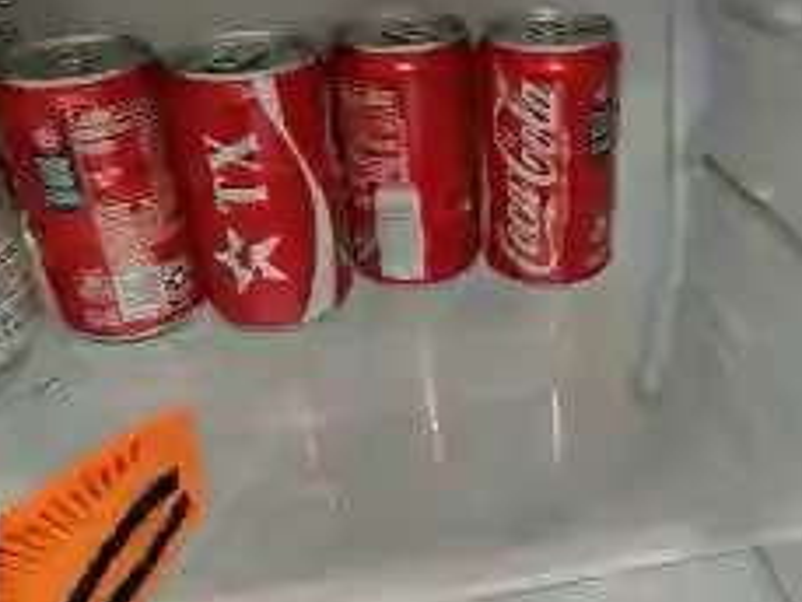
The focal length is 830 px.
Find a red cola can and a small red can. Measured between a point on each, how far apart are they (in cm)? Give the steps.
Red cola can: pixel (404, 61), depth ≈ 30.7 cm
Small red can: pixel (250, 89), depth ≈ 28.0 cm
Difference in the image plane ≈ 5.0 cm
Depth difference = 30.7 - 28.0 = 2.7 cm
Distance = sqrt(difference in the image plane^2 + depth difference^2) = sqrt(5.0^2 + 2.7^2) = 5.7 cm
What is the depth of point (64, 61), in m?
0.29
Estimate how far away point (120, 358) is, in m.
0.34
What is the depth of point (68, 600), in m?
0.13
